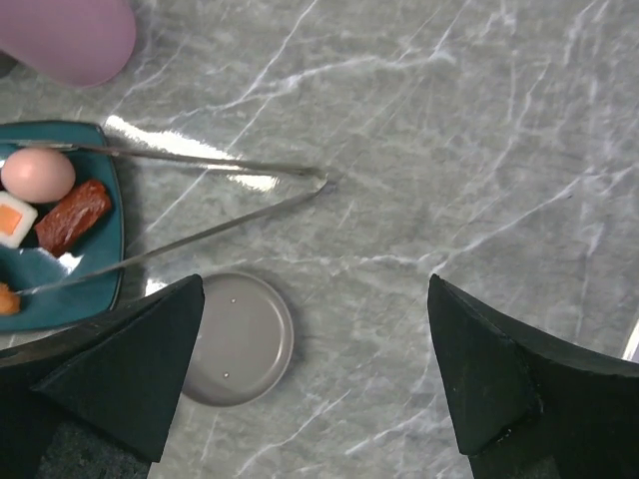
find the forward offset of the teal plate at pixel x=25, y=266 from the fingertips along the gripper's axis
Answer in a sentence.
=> The teal plate is 121 mm ahead.
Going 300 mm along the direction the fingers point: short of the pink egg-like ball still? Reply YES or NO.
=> NO
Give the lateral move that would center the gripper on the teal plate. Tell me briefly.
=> About 268 mm to the left.
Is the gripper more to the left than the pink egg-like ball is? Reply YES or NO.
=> NO
